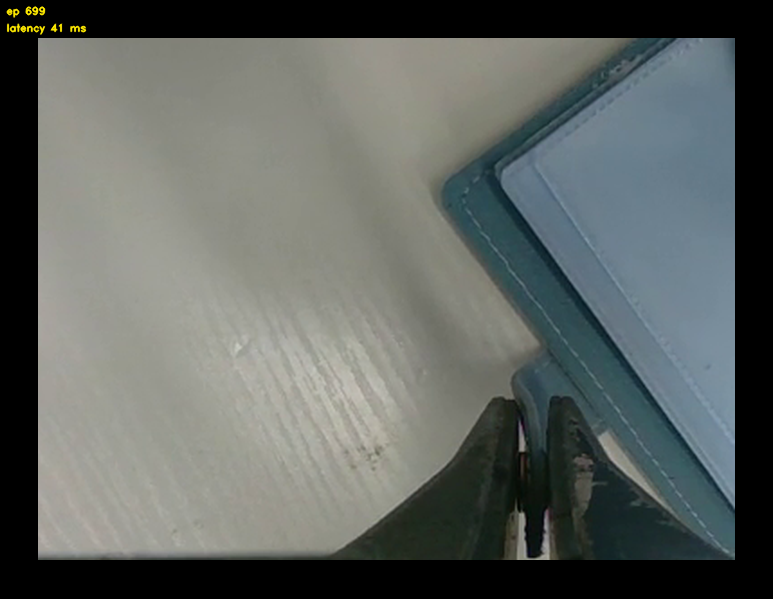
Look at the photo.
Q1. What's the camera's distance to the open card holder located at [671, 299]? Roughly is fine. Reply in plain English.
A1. That's 0.15 m.

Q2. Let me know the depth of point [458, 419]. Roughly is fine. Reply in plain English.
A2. About 0.17 m from the camera.

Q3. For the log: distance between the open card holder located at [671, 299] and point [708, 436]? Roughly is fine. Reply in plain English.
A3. About 0.03 m.

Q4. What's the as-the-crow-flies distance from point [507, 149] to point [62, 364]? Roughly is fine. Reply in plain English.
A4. 0.10 m or so.

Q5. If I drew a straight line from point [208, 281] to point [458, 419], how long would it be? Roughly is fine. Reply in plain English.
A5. About 0.06 m.

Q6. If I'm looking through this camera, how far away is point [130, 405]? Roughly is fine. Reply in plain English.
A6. 0.17 m from the camera.

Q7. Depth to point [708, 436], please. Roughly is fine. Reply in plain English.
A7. Approximately 0.15 m.

